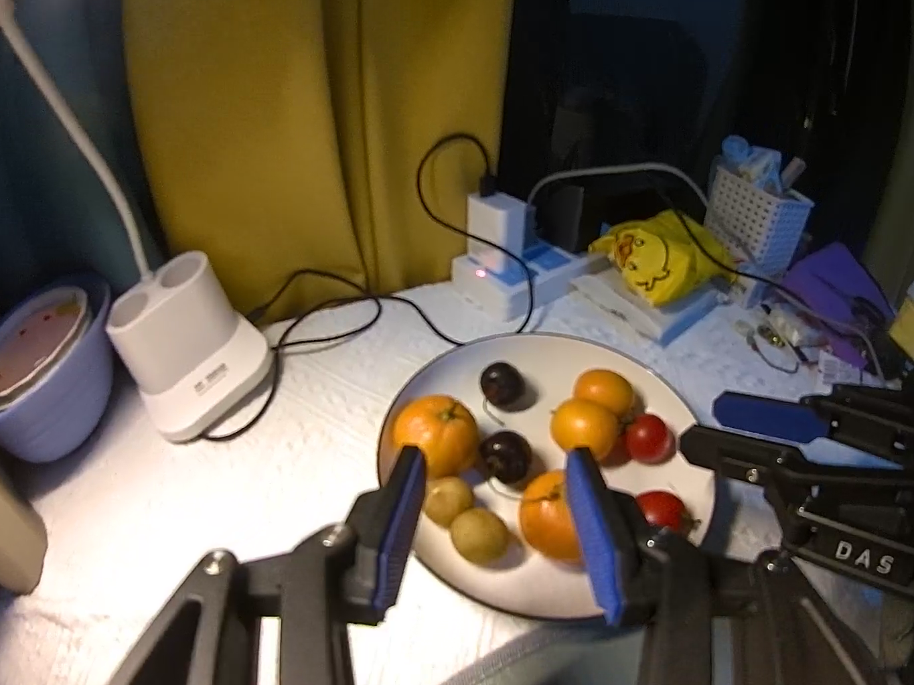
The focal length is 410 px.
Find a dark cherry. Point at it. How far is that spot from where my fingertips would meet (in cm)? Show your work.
Where the fingertips would meet: at (491, 464), depth ≈ 13.1 cm
Dark cherry: at (505, 451), depth ≈ 19.7 cm
Forward = object depth − fingertip depth = 19.7 − 13.1 = 6.6 cm
Right of the fingertips ≈ 0.6 cm
Down from the fingertips ≈ 1.1 cm
Straight-line distance = √(forward² + right² + down²) = √(6.6² + 0.6² + 1.1²) = 6.7 cm
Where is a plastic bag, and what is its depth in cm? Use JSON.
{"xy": [661, 264], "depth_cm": 30.7}
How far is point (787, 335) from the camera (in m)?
0.32
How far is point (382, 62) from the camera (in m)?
0.21
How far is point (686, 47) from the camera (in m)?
0.38
